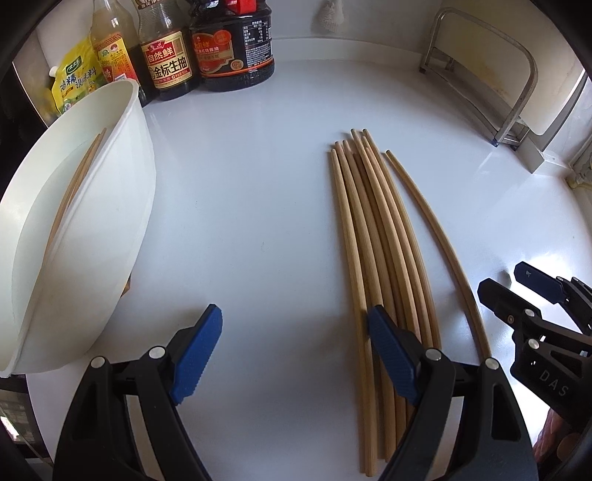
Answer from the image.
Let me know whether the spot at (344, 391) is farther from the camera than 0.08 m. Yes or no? Yes
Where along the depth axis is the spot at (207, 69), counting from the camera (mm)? About 194 mm
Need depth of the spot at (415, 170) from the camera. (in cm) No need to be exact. About 17 cm
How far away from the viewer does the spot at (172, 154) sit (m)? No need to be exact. About 0.18 m
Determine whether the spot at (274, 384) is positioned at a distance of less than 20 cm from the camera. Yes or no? Yes
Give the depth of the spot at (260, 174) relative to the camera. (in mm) About 164 mm
